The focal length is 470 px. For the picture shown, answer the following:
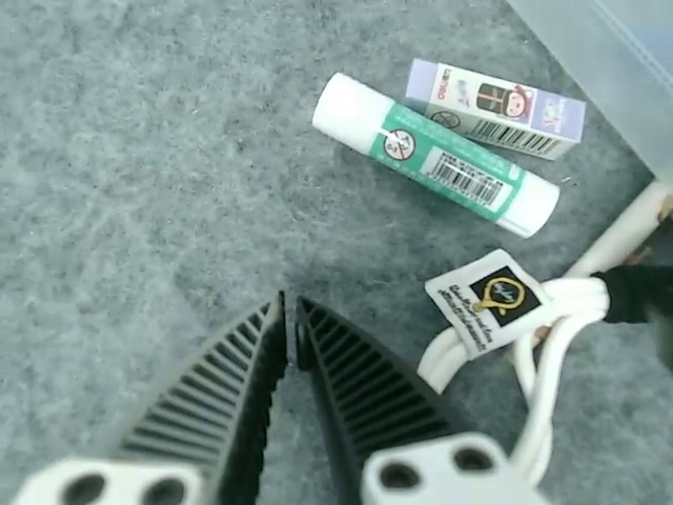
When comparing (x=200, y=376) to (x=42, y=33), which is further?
(x=42, y=33)

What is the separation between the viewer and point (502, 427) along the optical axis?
0.458 feet

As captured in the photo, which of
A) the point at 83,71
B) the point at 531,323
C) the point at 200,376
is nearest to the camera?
the point at 200,376

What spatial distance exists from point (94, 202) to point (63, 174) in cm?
1.5

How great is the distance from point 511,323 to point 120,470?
0.107 meters

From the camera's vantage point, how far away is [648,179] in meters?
0.152

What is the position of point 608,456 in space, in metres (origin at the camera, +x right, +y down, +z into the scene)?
(0.077, 0.057, 0.135)

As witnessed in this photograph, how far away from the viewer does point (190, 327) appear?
14.6 centimetres

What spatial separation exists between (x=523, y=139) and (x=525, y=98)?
0.013 meters

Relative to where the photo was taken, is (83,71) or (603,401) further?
(83,71)

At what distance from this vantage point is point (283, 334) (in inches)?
4.89

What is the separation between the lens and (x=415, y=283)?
14.6 centimetres

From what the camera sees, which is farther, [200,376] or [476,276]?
[476,276]

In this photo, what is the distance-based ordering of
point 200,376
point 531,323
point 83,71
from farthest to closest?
point 83,71, point 531,323, point 200,376

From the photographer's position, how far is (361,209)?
0.151 meters

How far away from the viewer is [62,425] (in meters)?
0.141

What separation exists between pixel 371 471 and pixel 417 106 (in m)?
0.118

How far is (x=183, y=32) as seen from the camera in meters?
0.167

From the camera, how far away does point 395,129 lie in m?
0.144

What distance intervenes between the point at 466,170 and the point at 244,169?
0.071m

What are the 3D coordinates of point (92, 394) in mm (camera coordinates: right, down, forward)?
(-73, 41, 142)

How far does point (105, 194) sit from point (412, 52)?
0.368 feet

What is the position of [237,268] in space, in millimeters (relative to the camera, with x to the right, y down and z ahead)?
(-31, 4, 149)
